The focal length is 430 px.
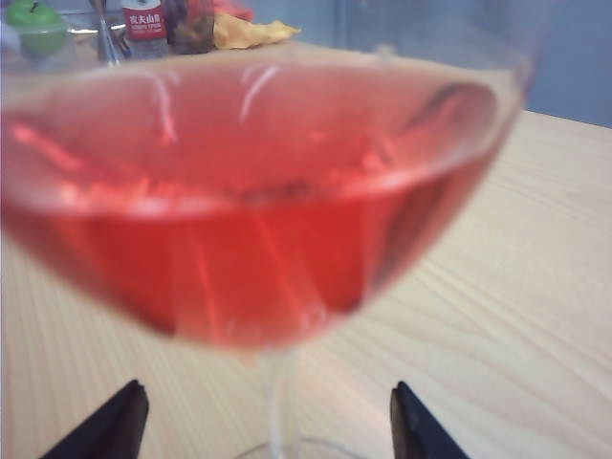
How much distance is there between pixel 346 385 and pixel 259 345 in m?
0.046

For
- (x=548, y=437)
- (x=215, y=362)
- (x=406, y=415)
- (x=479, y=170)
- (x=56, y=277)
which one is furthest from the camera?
(x=479, y=170)

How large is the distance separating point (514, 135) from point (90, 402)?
457mm

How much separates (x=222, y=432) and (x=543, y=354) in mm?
144

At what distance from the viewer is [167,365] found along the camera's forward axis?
19.5 cm

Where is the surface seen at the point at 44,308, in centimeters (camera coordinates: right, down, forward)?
(-14.1, 4.2, 23.1)

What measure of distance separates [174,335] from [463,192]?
9.61 inches

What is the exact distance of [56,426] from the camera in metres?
0.169

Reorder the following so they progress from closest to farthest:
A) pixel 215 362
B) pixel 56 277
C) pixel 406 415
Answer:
pixel 406 415 → pixel 215 362 → pixel 56 277

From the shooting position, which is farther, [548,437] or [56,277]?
[56,277]

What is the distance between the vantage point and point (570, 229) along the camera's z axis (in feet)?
0.970

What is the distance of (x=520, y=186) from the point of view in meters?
0.356

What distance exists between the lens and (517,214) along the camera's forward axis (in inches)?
12.39

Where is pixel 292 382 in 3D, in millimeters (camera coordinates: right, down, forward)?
(-8, 66, 186)

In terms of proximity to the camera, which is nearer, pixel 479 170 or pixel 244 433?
pixel 244 433

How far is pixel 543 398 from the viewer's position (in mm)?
178

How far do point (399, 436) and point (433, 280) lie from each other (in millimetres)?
161

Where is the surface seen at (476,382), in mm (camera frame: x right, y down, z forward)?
(70, 65, 185)

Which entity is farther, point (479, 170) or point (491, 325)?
point (479, 170)

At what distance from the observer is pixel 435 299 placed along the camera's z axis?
23.2 cm

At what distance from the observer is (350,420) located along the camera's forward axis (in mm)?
170

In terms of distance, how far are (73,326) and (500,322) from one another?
0.699 ft

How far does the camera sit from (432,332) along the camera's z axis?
0.693 ft
